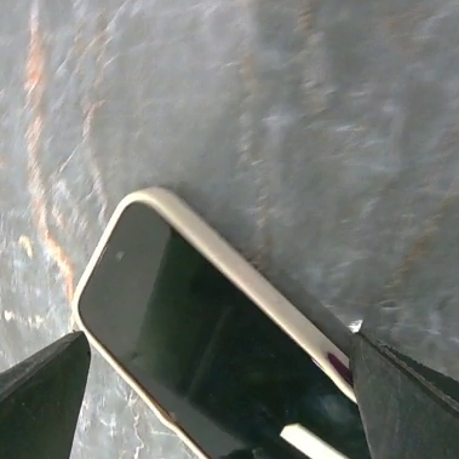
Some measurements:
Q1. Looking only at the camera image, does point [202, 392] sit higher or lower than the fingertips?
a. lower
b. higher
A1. a. lower

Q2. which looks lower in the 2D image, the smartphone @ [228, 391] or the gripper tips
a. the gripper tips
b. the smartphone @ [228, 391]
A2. b. the smartphone @ [228, 391]

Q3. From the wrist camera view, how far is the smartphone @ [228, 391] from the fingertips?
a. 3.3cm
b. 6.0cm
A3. a. 3.3cm

